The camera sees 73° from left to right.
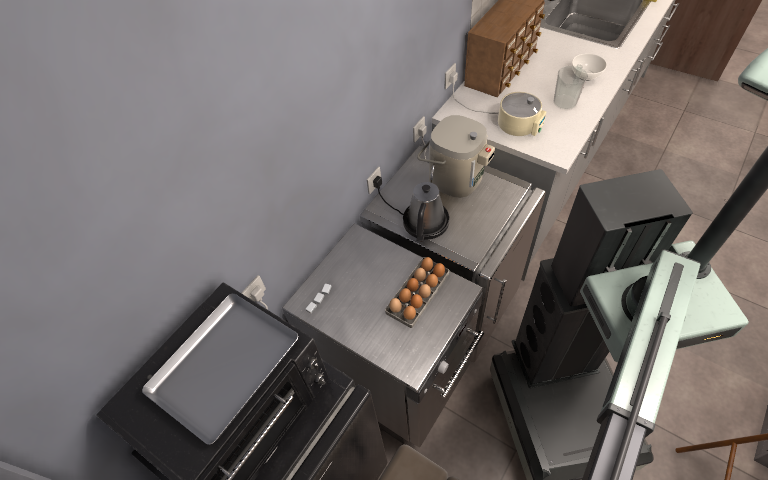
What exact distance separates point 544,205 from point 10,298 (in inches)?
75.85

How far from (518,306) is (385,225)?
103.5cm

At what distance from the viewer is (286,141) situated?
147.8 centimetres

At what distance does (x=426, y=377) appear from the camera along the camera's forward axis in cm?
167.9

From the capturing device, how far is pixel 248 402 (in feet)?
4.058

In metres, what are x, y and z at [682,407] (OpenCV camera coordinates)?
(1.346, 0.756, 2.336)

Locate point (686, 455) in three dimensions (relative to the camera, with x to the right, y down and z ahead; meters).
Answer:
(1.296, 0.923, 2.218)

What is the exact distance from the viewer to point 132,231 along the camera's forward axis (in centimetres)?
114.7

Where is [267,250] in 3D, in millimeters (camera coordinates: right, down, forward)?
(-367, 33, 1632)

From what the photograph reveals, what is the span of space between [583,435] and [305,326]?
1.175 meters

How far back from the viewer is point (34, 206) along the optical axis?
0.935 meters

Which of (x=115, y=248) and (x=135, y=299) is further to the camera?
(x=135, y=299)

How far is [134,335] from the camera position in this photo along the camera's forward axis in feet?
4.237

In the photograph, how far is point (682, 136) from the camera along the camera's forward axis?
3323mm

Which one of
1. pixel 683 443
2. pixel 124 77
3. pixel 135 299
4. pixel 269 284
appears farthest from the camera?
pixel 683 443

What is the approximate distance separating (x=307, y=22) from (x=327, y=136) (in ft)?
1.263

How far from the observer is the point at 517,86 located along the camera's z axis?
7.755ft

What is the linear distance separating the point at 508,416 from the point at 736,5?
9.607 ft

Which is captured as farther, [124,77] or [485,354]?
[485,354]

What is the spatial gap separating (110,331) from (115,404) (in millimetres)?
187

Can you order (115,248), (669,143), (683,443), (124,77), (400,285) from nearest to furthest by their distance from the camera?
1. (124,77)
2. (115,248)
3. (400,285)
4. (683,443)
5. (669,143)

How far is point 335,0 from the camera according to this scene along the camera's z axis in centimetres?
139.7

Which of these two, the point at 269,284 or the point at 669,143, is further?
the point at 669,143
